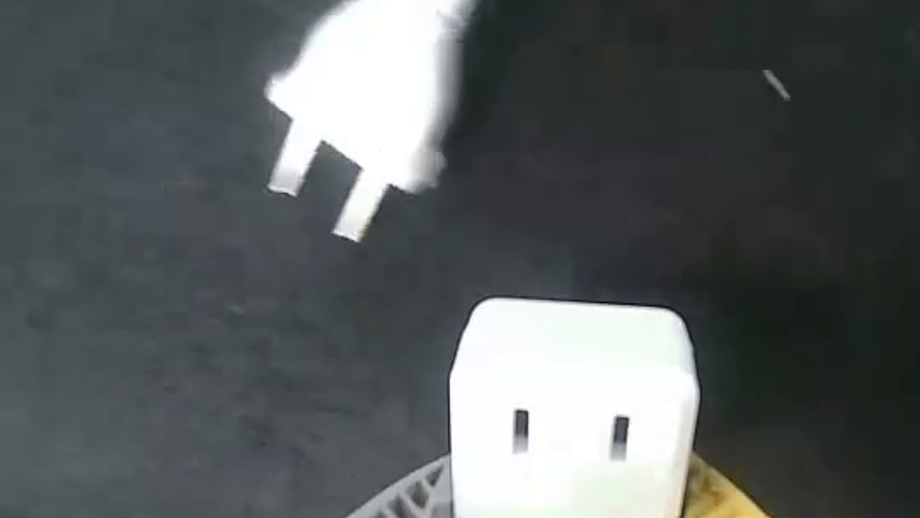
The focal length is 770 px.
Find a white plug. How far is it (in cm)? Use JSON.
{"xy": [573, 396], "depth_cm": 9.1}
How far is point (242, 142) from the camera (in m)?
0.142
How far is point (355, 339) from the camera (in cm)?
14.7
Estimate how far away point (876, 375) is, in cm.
13.0
